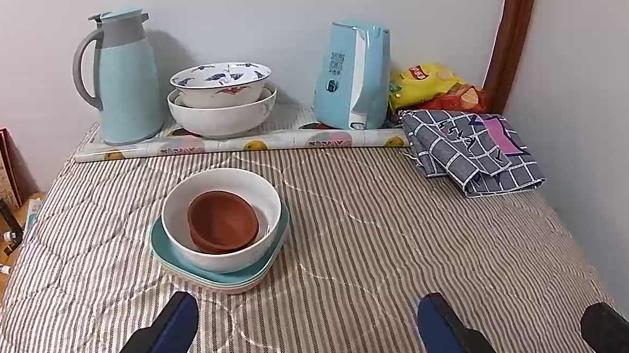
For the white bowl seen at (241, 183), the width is 4.7 in.
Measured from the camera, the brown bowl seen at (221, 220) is 12.9 in away.
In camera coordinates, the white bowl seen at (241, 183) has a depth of 13.8 in.
